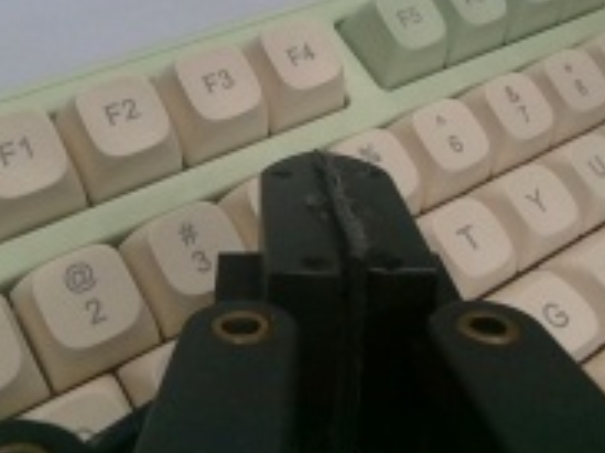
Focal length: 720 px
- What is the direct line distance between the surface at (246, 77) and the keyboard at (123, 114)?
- 24 millimetres
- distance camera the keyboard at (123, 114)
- 120 millimetres
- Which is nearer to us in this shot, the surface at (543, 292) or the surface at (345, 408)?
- the surface at (345, 408)
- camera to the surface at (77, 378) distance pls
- 104 millimetres
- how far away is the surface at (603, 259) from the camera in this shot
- 140 millimetres
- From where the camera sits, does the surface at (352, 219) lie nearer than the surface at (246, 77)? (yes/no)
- yes
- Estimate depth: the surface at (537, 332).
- 74 millimetres
